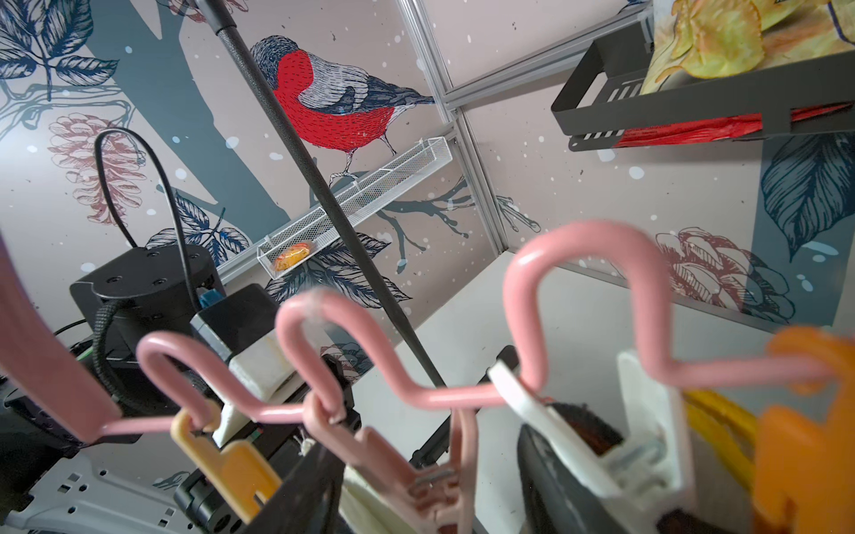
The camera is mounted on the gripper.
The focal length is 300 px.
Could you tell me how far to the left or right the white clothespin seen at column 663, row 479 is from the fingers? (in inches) right: 2
